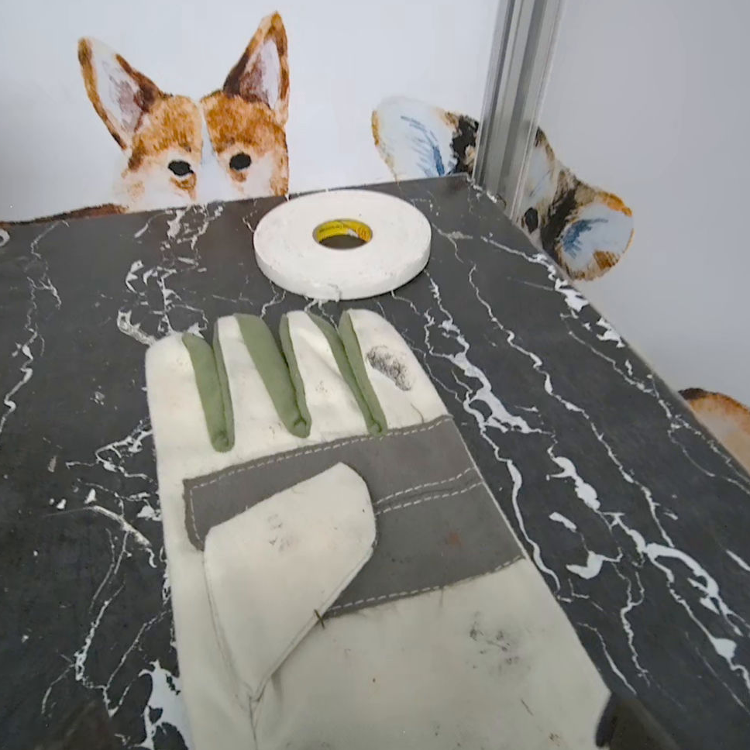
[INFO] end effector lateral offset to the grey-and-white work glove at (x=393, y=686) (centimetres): right 1.1
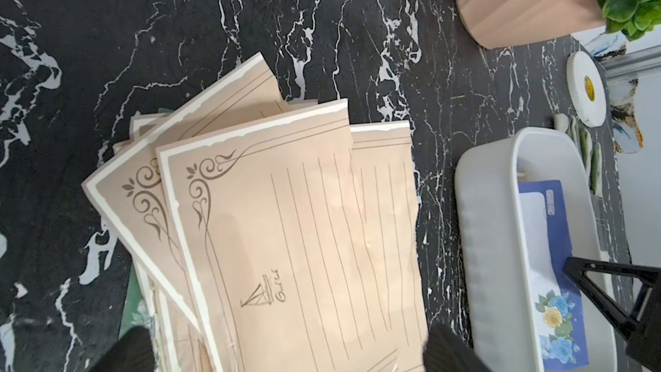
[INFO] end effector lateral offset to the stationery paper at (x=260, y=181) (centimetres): left 1.8
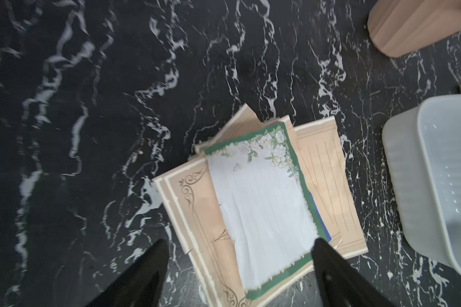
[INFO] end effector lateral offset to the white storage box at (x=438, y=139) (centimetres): right 36.1
